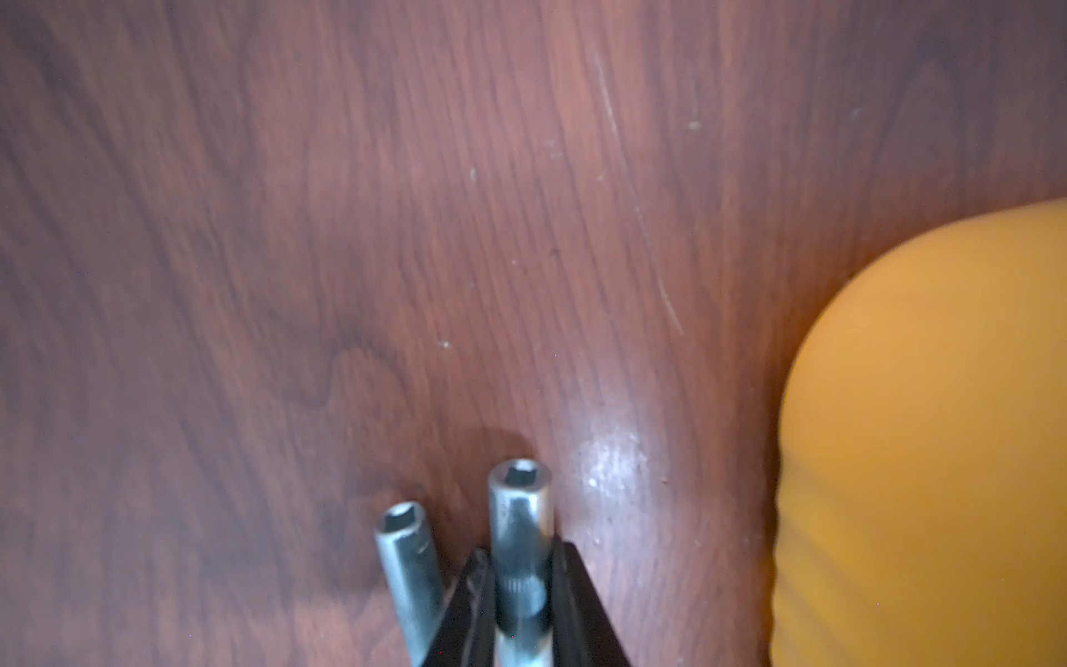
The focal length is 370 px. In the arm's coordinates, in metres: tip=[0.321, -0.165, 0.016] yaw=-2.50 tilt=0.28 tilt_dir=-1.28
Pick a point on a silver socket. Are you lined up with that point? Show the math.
Silver socket: at (520, 504)
Going straight down, the gripper lands at: (528, 549)
Error right in the picture ≈ -0.002 m
Error up in the picture ≈ 0.019 m
Picture right, in the arm's axes = (cos(yaw), sin(yaw)) = (cos(-2.50), sin(-2.50)) = (-0.801, -0.598)
Picture up, in the arm's axes = (-sin(yaw), cos(yaw)) = (0.598, -0.801)
Move = error right · picture right + error up · picture up = -0.002 · (-0.801, -0.598) + 0.019 · (0.598, -0.801) = (0.013, -0.014) m
New position = tip + move = (0.321, -0.165) + (0.013, -0.014) = (0.334, -0.179) m
Length of the move = √(0.013² + (-0.014)²) = 0.019 m
Lined up (within 0.02 m)? 0.019 < 0.02, so yes
